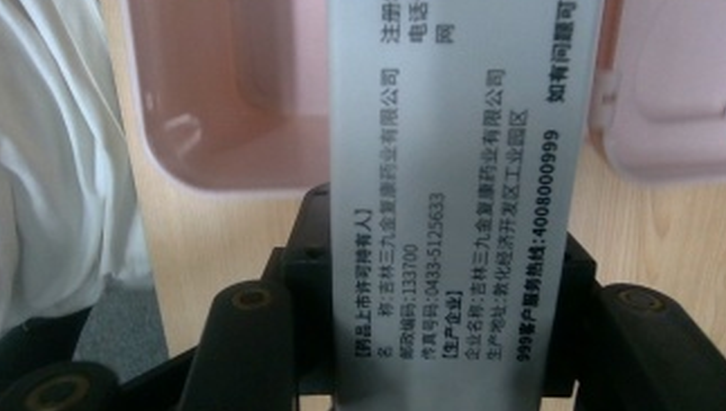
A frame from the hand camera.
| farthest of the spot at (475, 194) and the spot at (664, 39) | The spot at (664, 39) |
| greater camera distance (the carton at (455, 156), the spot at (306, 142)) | The spot at (306, 142) |
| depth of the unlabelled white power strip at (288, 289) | No unlabelled white power strip in view |
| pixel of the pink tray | (232, 99) |
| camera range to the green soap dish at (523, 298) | No green soap dish in view |
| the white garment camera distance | 29.8 cm |
